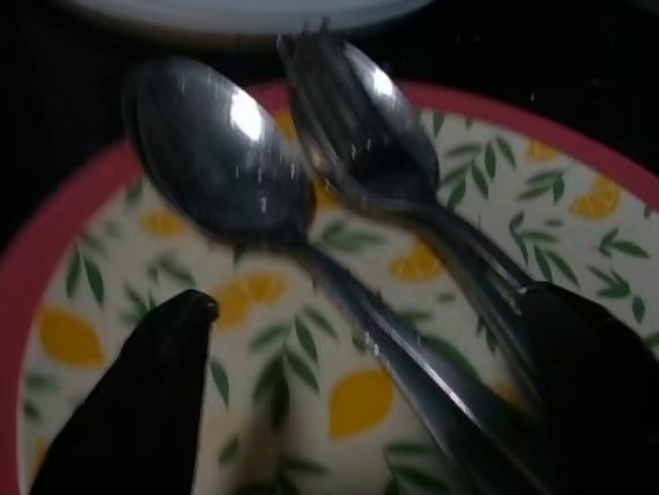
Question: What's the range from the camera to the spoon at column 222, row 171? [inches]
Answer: 7.4 inches

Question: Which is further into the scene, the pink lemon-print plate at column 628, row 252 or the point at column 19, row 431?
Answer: the pink lemon-print plate at column 628, row 252

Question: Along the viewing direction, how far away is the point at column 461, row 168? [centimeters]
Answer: 21.6 centimeters

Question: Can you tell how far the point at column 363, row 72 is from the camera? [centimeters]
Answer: 20.6 centimeters

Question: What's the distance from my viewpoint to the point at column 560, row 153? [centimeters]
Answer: 22.0 centimeters

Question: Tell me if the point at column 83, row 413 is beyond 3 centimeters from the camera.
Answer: yes

